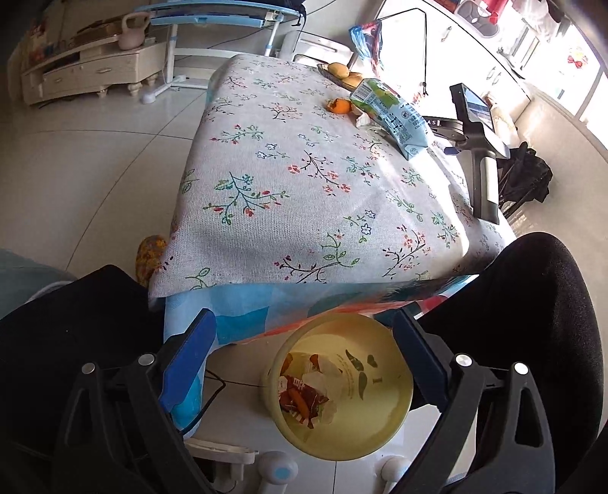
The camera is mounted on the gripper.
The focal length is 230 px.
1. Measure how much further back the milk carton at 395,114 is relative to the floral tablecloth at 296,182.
roughly 7.8 centimetres
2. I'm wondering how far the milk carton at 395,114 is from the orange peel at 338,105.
roughly 7.8 centimetres
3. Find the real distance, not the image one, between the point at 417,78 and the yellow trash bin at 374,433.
roughly 145.8 centimetres
